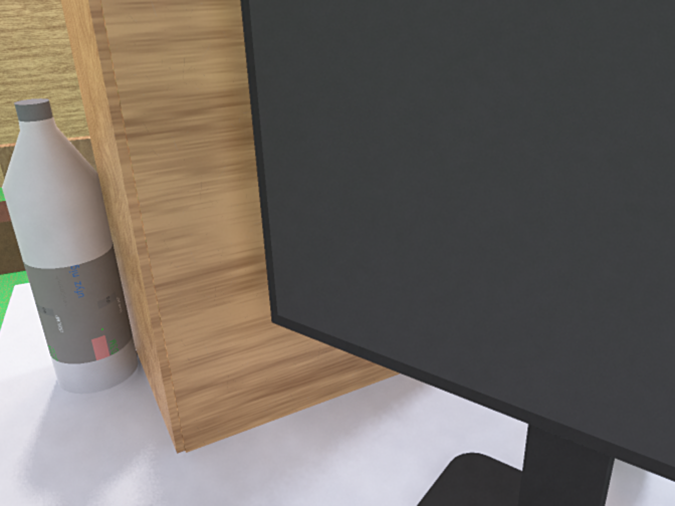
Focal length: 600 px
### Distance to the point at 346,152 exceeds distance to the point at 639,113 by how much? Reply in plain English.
Taking the point at 639,113 as the reference, the point at 346,152 is farther away by 12 centimeters.

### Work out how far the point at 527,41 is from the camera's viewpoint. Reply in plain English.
The distance from the camera to the point at 527,41 is 31 centimeters.

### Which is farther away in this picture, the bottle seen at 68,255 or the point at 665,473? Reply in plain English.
Of the pair the bottle seen at 68,255 and the point at 665,473, the one farther out is the bottle seen at 68,255.

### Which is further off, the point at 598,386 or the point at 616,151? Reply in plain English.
As for the point at 598,386 and the point at 616,151, the farther away is the point at 598,386.

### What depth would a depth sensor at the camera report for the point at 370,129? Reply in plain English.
The depth at the point at 370,129 is 39 centimeters.

